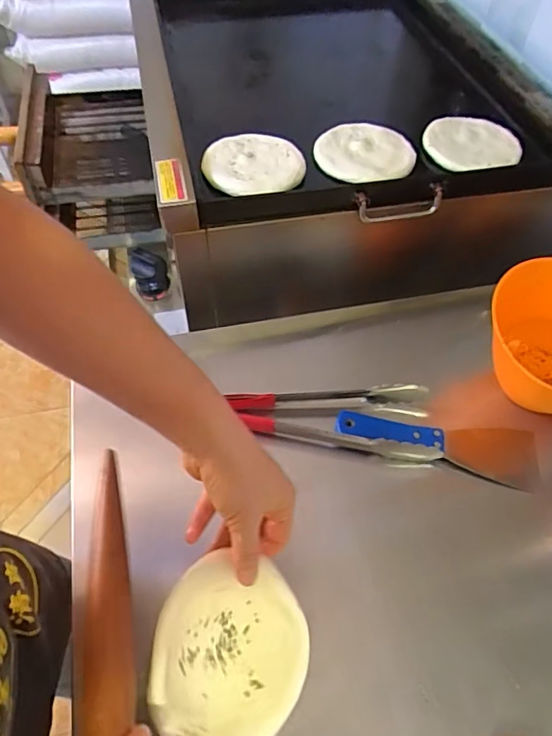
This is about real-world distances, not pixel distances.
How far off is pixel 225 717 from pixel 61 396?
1219mm

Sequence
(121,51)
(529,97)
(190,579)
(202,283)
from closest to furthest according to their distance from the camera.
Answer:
(190,579), (202,283), (529,97), (121,51)

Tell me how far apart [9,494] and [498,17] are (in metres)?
1.50

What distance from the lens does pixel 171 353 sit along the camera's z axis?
346mm

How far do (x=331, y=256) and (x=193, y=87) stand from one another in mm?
391

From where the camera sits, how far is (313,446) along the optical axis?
57.8 centimetres

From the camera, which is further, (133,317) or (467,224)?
(467,224)

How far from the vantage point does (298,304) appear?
72.2 cm

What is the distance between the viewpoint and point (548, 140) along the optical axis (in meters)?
0.69

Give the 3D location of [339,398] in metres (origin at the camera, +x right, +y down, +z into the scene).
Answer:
(0.072, 0.035, 0.590)

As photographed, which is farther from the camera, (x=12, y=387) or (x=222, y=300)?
(x=12, y=387)

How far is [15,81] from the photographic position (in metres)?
1.89

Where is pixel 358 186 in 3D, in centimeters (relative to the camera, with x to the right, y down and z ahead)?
(10.1, -21.9, 62.9)

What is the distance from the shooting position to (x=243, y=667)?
1.295 ft

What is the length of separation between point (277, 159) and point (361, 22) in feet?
1.84

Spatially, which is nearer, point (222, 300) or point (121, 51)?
point (222, 300)

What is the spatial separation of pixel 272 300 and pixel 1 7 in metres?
1.44

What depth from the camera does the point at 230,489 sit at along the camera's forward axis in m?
0.36

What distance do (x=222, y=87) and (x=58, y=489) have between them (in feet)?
3.23

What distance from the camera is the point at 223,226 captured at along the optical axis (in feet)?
2.02

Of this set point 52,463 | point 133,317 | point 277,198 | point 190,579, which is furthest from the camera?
point 52,463

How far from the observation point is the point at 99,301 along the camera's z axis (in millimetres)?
327

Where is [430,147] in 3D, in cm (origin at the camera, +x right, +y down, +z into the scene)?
(21.3, -30.4, 71.4)
